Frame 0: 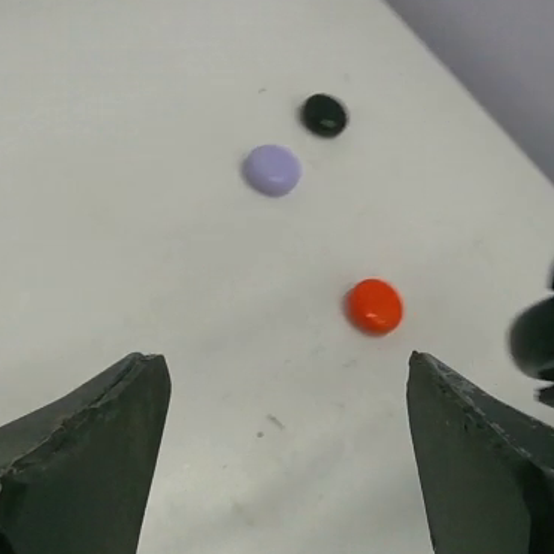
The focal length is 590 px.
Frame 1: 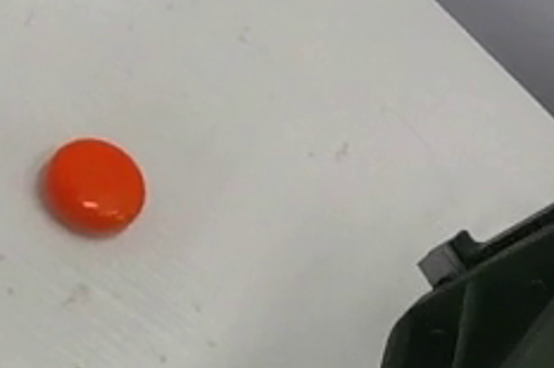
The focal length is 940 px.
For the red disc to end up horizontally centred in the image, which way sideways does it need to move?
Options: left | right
right
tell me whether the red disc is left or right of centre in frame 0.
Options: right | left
right
